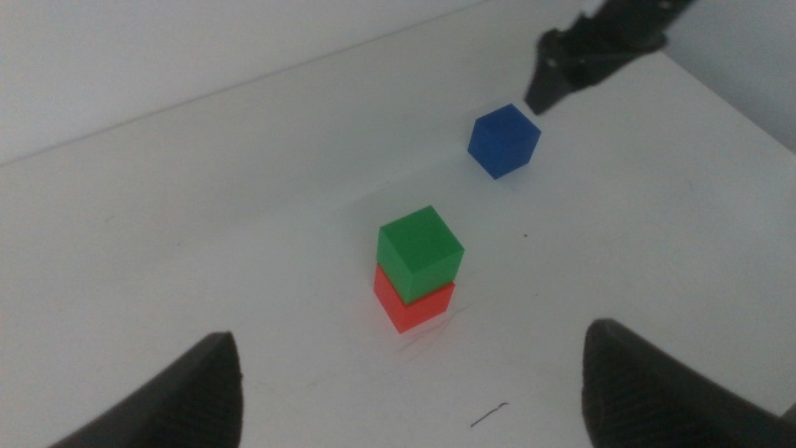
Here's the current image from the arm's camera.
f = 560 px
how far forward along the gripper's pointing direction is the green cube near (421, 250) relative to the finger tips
0.302 m
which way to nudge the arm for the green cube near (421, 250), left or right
Right
